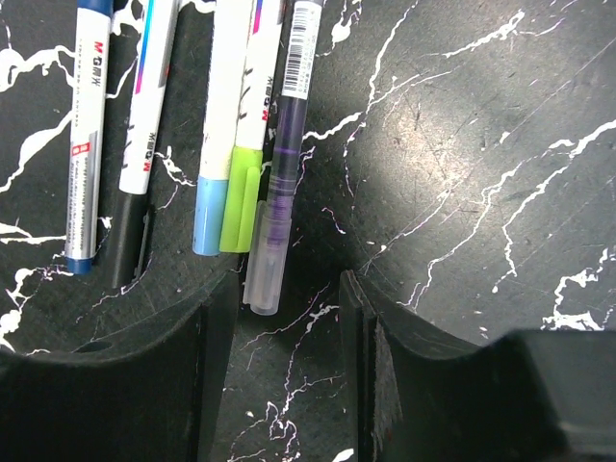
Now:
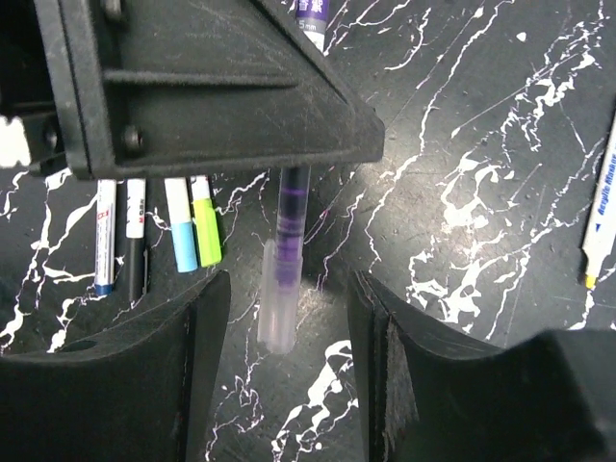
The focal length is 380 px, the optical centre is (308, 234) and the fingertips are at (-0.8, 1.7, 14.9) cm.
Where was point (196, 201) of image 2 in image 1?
[238, 149]
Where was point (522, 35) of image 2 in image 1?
out of view
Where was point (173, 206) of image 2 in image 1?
[208, 151]
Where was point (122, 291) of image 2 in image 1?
[106, 268]
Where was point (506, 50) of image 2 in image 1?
out of view
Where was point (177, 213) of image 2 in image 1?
[212, 163]
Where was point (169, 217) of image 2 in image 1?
[199, 167]
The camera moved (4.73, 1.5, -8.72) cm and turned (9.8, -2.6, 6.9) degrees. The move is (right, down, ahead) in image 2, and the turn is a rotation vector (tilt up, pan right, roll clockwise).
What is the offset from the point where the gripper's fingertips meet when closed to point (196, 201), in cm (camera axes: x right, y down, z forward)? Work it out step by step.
Match in image 1: (238, 149)
Lens distortion: small
Without the rotation = (238, 149) rotated by (-9.8, 2.6, -6.9) degrees = (251, 223)
Shift in x = 251 - 196 = 55 px
Pixels from centre = 251 - 308 = -57 px
Depth = (focal length × move right - pixels from centre × move ahead) / shift = (380 × 4.73 - (-57) × (-8.72)) / 55 = (1797.4 - 497.04) / 55 = 1300.36 / 55 = 23.6 cm
Right of the camera = (x - centre x) × depth / focal length = (196 - 308) × 23.6 / 380 = -7.0 cm
Down from the camera = (y - centre y) × depth / focal length = (201 - 234) × 23.6 / 380 = -2.0 cm
Offset = (right, down, depth) - fingertips = (-7.0, -2.0, 23.6) - (-0.8, 1.7, 14.9) = (-6.2, -3.7, 8.7) cm
Would the fingertips close on that exact spot? no
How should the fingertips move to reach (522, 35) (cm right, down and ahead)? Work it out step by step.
Match in image 1: out of view, so can't triangulate
Estimated depth ≈ 20.6 cm
Right of the camera ≈ 11.7 cm
Down from the camera ≈ -11.0 cm
Offset = (right, down, depth) - fingertips = (11.7, -11.0, 20.6) - (-0.8, 1.7, 14.9) = (12.5, -12.7, 5.7) cm
Would the fingertips close on that exact spot? no
